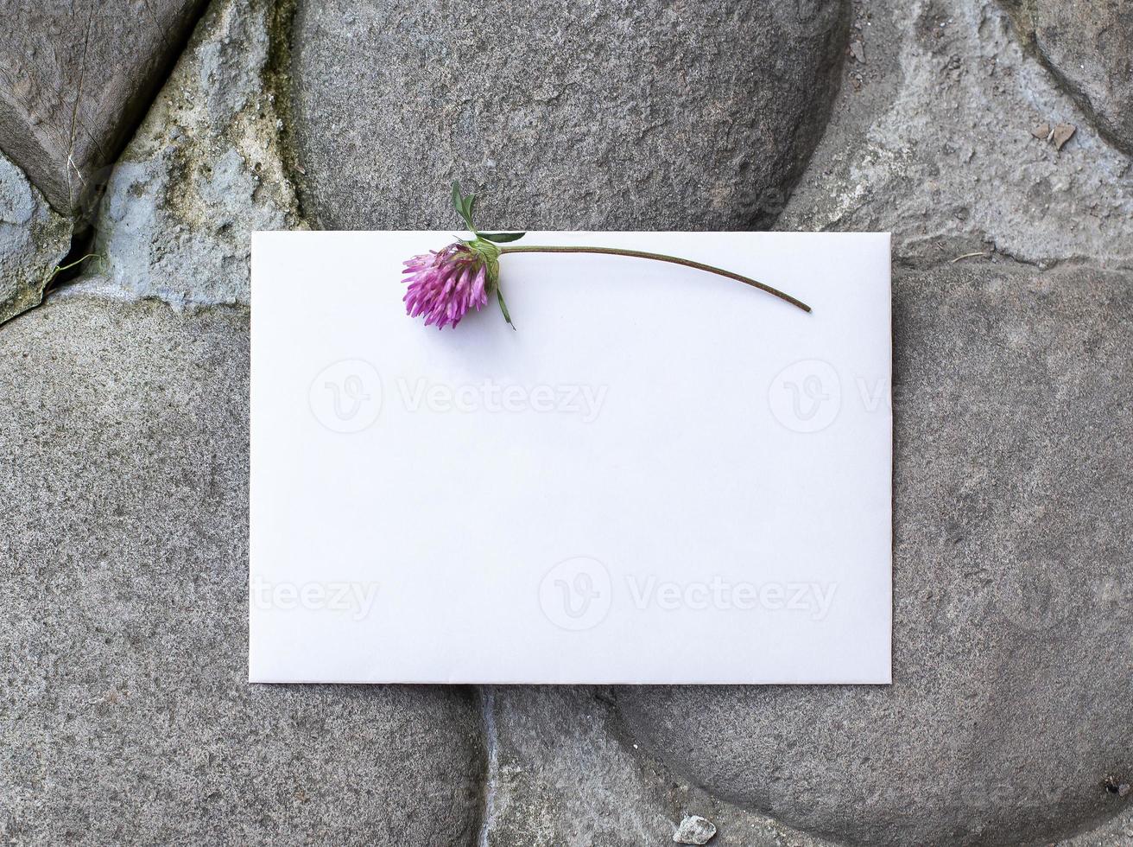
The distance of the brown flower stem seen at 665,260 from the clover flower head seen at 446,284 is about 5.6 centimetres.
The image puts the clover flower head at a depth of 29.1 centimetres.
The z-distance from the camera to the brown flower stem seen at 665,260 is 30.1 centimetres.
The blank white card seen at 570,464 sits 30.6 centimetres from the camera.
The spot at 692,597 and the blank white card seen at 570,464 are 4.7 centimetres apart.
